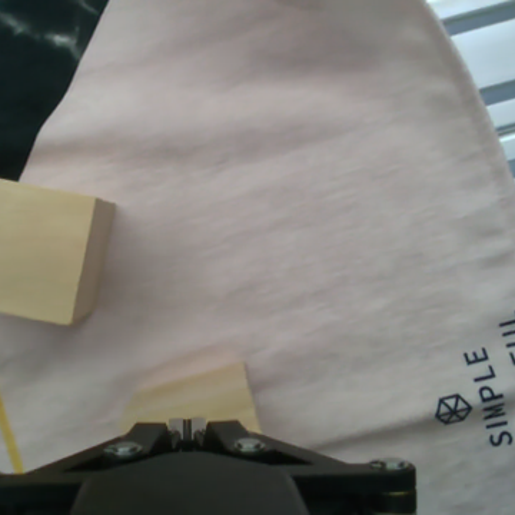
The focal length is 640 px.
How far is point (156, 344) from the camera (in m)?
0.342
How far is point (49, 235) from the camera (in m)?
0.285
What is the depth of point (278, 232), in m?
0.339
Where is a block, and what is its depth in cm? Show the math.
Pixel: (27, 242)
Opposite edges: (13, 314), (38, 188)
Apparent span = √((38 - 13)² + (314 - 188)²) = 128 px
Real span ≈ 5.7 cm
Distance = focal length × real span / apparent span = 640 × 5.7 / 128 = 28.5 cm
